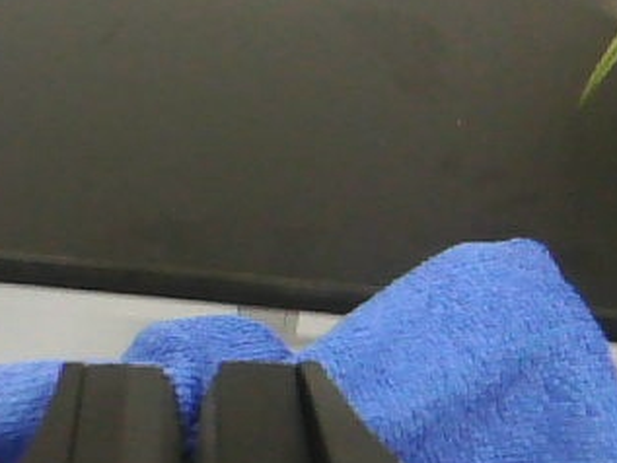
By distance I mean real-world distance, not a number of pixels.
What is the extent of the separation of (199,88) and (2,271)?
0.24 meters

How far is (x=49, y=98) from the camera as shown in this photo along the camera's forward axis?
2.320ft

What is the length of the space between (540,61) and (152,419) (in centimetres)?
80.2

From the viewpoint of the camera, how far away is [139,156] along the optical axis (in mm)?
663

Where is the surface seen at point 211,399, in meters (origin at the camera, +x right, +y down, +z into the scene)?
(-0.011, 0.018, 0.106)

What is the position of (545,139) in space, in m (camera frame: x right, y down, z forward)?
(0.177, -0.071, 0.754)

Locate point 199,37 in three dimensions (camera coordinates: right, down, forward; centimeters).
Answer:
(-9.3, -16.7, 81.4)

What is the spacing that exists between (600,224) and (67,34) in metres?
0.44

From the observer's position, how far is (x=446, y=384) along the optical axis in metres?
0.14

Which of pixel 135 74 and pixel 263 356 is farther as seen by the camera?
pixel 135 74

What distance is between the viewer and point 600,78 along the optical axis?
2.767ft

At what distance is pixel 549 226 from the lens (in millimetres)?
666

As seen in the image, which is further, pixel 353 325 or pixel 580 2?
pixel 580 2

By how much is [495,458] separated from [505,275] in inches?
1.40

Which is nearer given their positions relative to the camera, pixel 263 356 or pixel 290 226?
pixel 263 356

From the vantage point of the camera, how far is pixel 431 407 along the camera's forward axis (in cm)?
14.3

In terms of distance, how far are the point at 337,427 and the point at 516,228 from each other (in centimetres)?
57.5

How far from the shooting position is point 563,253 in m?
0.64

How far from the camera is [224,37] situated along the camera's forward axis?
2.689 ft

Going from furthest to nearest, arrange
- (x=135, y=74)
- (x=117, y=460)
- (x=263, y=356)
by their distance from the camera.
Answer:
(x=135, y=74)
(x=263, y=356)
(x=117, y=460)

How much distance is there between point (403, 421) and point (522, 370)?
0.070 ft

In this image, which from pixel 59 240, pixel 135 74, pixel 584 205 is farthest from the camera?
pixel 135 74

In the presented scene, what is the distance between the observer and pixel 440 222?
25.63 inches
